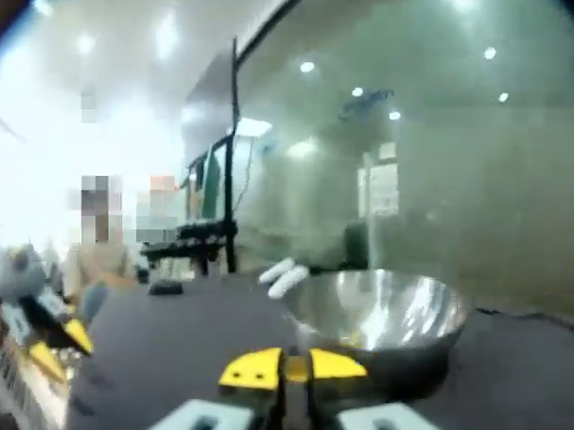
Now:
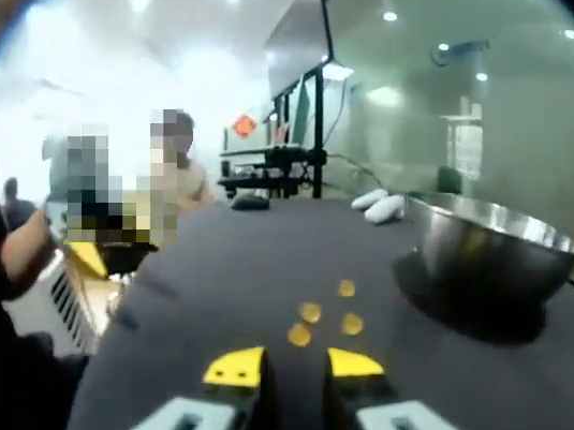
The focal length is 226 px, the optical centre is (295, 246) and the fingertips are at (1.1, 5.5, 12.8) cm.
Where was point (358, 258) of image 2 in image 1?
[268, 334]
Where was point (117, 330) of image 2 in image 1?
[76, 416]
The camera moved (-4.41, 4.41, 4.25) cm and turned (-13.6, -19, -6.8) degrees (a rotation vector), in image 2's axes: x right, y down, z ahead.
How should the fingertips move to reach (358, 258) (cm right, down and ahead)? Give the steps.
Match in image 1: (268, 334)
Lens distortion: too large to triangulate
Depth ≈ 27.7 cm
Right of the camera ≈ 8.0 cm
Down from the camera ≈ 1.6 cm
Offset = (right, down, depth) − fingertips = (8.0, 1.6, 27.7) − (1.1, 5.5, 12.8) = (6.9, -3.9, 14.9) cm
Between the fingers? no
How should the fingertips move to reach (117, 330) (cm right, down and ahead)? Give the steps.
Match in image 1: (76, 416)
Lens distortion: too large to triangulate
Depth ≈ 13.3 cm
Right of the camera ≈ -14.7 cm
Down from the camera ≈ 7.0 cm
Offset = (right, down, depth) − fingertips = (-14.7, 7.0, 13.3) − (1.1, 5.5, 12.8) = (-15.8, 1.5, 0.5) cm
Between the fingers? no
